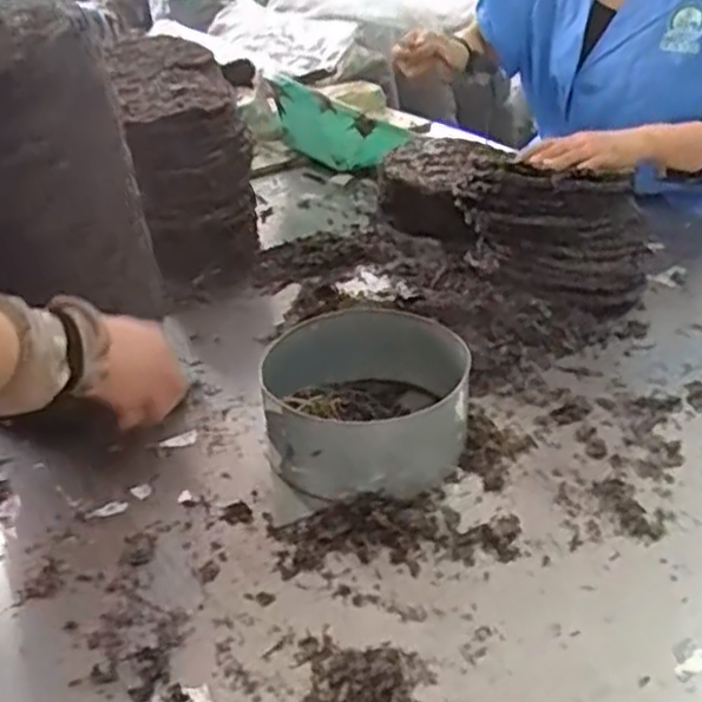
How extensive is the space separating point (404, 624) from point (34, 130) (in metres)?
0.503

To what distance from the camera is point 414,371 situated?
89.6 centimetres

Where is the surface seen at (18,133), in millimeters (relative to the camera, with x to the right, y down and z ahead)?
(-286, -186, 686)

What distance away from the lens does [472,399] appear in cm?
83.7

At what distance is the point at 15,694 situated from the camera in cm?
57.5

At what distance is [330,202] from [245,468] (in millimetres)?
666

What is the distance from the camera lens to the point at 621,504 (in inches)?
28.10

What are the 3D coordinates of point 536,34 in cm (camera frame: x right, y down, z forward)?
(31.1, -53.1, 135.1)

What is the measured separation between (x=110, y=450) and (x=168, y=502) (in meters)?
0.101

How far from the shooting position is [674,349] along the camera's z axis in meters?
0.924

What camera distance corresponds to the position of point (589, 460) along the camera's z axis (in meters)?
0.767

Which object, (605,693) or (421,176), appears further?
(421,176)

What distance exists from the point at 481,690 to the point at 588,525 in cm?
19.1

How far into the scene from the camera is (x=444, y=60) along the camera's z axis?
115.2 cm

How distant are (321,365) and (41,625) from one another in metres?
0.368

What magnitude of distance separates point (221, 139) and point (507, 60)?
0.590 meters

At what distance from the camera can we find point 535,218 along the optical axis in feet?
3.173

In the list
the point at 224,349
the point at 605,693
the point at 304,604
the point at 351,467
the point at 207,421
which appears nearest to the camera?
the point at 605,693

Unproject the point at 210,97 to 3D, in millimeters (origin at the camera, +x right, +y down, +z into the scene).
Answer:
(-189, -341, 1075)

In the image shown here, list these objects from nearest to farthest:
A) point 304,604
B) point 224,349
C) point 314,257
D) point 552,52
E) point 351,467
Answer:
1. point 304,604
2. point 351,467
3. point 224,349
4. point 314,257
5. point 552,52

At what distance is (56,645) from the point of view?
2.003 ft

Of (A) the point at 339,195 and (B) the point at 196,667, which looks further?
(A) the point at 339,195

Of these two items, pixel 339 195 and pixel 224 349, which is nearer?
pixel 224 349
